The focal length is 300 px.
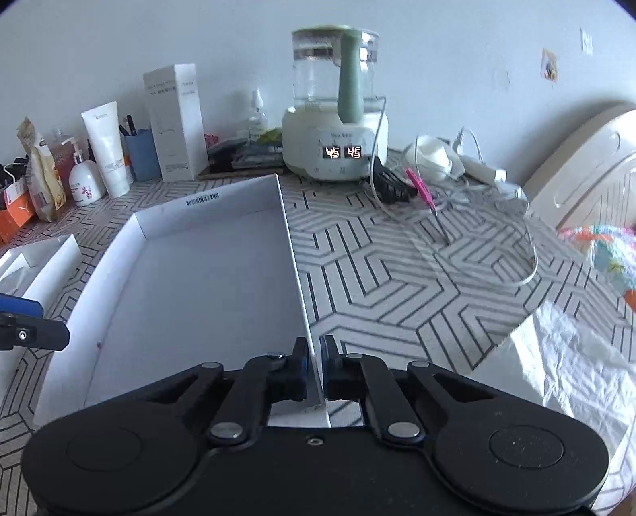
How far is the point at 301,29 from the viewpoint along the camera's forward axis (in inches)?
13.37

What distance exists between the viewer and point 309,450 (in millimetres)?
50

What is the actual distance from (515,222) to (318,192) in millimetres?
286

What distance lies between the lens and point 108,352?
18.0 centimetres

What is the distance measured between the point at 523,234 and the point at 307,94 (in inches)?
14.49

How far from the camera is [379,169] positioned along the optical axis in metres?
0.40

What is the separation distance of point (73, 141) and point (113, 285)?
441mm

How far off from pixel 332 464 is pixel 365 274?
227 mm

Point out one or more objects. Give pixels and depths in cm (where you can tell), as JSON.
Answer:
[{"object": "kettle", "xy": [335, 117]}, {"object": "white bag", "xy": [560, 379], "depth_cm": 15.3}, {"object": "box", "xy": [198, 286], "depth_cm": 23.3}]

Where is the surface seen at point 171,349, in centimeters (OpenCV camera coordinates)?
(-10.1, 6.2, 18.3)

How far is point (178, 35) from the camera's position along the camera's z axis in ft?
1.41

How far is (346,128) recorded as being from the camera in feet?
1.24

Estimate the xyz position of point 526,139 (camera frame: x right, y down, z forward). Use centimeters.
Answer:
(56.7, -33.3, 62.5)

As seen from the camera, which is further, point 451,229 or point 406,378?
point 451,229

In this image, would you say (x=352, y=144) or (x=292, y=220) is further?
(x=352, y=144)

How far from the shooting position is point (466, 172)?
18.60 inches

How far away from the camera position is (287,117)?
42.9 centimetres

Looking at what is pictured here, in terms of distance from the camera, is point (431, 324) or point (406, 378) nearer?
point (406, 378)
